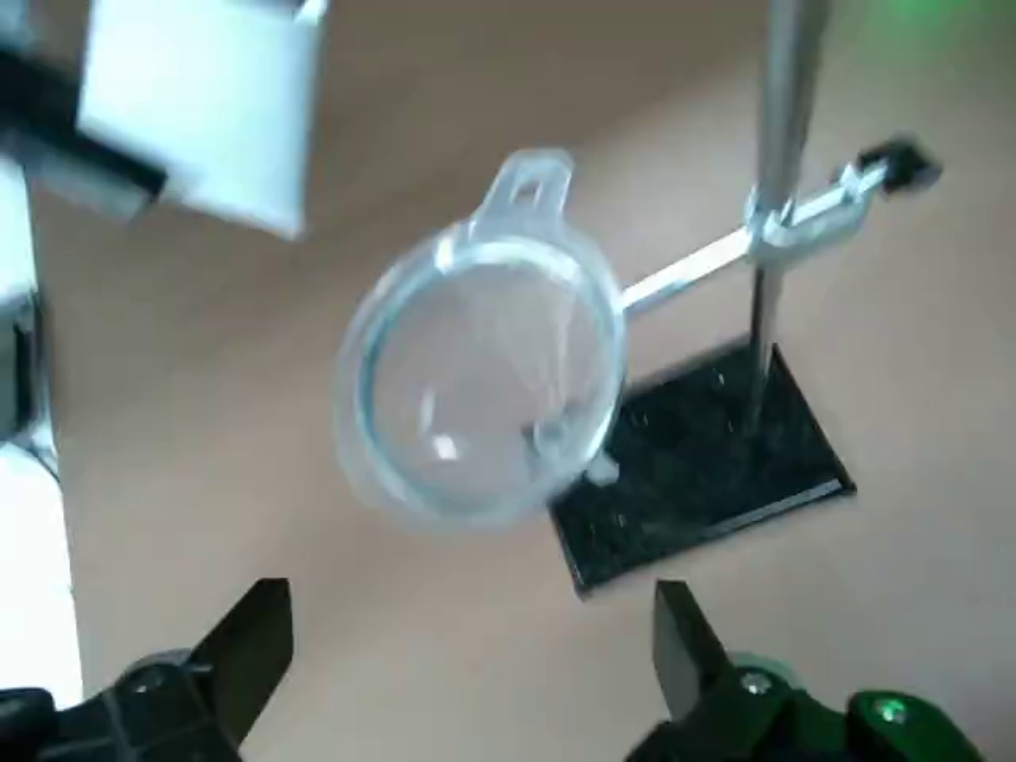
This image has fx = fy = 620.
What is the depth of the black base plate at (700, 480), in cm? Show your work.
Physical span ~ 20.1 cm
Edge pixels: (551, 509), (809, 412)
Span in the image = sqrt((809 - 551)**2 + (509 - 412)**2) = 276 px
Distance from the camera = focal length * physical span / span in the image = 620 * 20.1 / 276 = 45.2 cm
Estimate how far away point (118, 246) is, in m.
0.720
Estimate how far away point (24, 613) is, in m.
0.640
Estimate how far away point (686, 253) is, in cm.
49.8
